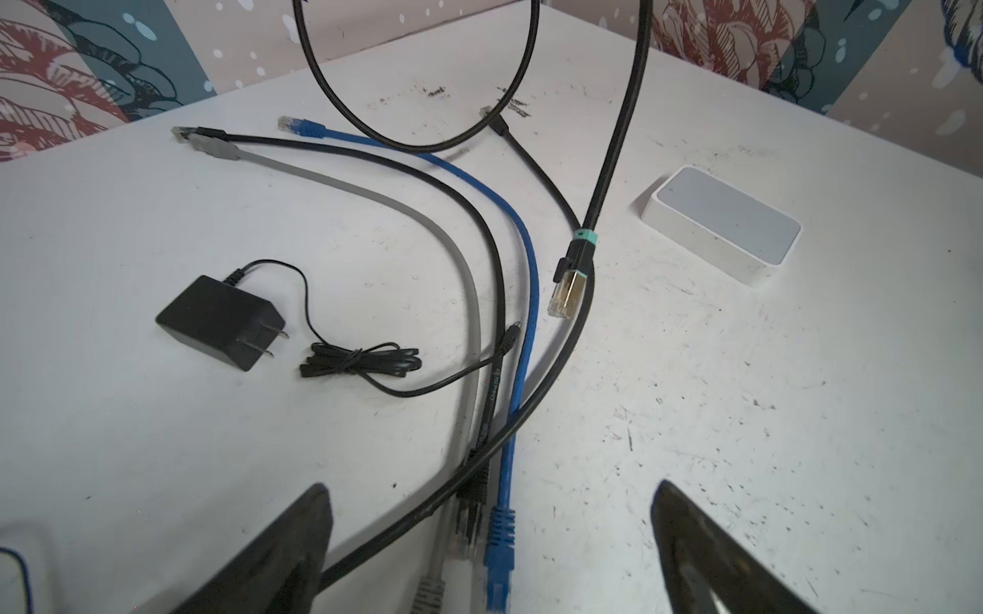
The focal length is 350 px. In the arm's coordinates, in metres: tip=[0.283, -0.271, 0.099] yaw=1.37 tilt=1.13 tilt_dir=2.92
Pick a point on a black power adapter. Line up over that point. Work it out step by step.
Black power adapter: at (223, 319)
Where the gripper would land: (476, 536)
Gap right in the picture ~ -0.144 m
Gap up in the picture ~ 0.094 m
Picture right, in the arm's axes = (cos(yaw), sin(yaw)) = (cos(1.37), sin(1.37)) = (0.199, 0.980)
Picture up, in the arm's axes = (-sin(yaw), cos(yaw)) = (-0.980, 0.199)
Move = gap right * picture right + gap up * picture up = -0.144 * (0.199, 0.980) + 0.094 * (-0.980, 0.199) = (-0.121, -0.122) m
Target = tip + move = (0.283, -0.271) + (-0.121, -0.122) = (0.162, -0.393) m
Distance to move = sqrt((-0.121)**2 + (-0.122)**2) = 0.172 m
Lined up to begin with (within 0.02 m)? 0.172 >= 0.02, so no
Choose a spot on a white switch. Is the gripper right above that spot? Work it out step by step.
White switch: at (723, 222)
Where the gripper would land: (476, 536)
Gap right in the picture ~ 0.189 m
Gap up in the picture ~ 0.191 m
Picture right, in the arm's axes = (cos(yaw), sin(yaw)) = (cos(1.37), sin(1.37)) = (0.199, 0.980)
Picture up, in the arm's axes = (-sin(yaw), cos(yaw)) = (-0.980, 0.199)
Move = gap right * picture right + gap up * picture up = 0.189 * (0.199, 0.980) + 0.191 * (-0.980, 0.199) = (-0.150, 0.223) m
Target = tip + move = (0.283, -0.271) + (-0.150, 0.223) = (0.133, -0.048) m
Distance to move = sqrt((-0.150)**2 + 0.223**2) = 0.269 m
Lined up (within 0.02 m)? 0.269 >= 0.02, so no
